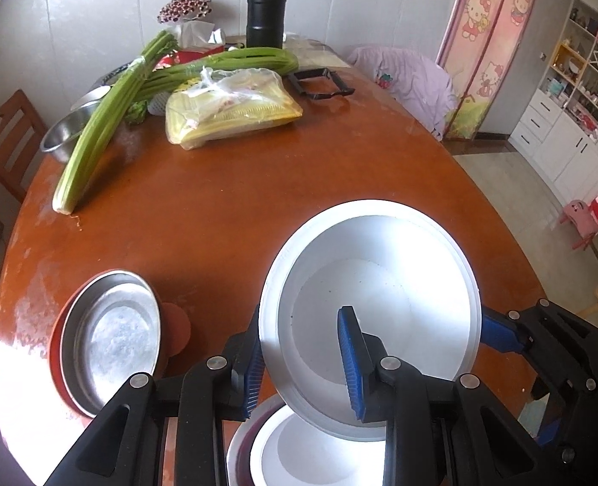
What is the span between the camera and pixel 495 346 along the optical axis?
10.4cm

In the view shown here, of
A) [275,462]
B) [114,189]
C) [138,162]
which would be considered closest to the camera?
[275,462]

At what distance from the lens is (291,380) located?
3.61 inches

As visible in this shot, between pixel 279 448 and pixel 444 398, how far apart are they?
164mm

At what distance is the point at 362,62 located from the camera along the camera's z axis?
3.181 ft

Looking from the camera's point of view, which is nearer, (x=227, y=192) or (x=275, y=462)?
(x=275, y=462)

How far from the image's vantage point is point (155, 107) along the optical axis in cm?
40.5

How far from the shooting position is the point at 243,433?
147mm

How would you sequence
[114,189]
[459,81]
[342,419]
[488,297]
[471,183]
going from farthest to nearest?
[459,81]
[471,183]
[114,189]
[488,297]
[342,419]

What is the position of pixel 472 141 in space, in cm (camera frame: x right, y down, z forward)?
(164.2, -97.1, 197.8)

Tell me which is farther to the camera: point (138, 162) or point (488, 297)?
point (138, 162)

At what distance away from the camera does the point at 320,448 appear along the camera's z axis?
17.0 centimetres

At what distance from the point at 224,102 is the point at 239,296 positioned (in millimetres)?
292

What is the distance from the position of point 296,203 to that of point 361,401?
274mm

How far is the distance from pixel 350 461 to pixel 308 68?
78.1 cm

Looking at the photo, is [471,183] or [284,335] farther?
[471,183]

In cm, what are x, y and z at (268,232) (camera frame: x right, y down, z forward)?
(-3.4, -1.2, 29.7)

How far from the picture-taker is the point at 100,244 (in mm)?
269

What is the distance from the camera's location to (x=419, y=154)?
41.4 centimetres

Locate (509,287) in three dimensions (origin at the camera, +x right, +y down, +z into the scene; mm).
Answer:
(291, 62, 275)

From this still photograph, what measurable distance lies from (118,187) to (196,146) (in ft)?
0.449

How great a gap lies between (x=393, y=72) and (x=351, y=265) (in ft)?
4.224

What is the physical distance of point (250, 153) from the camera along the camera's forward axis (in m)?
0.372
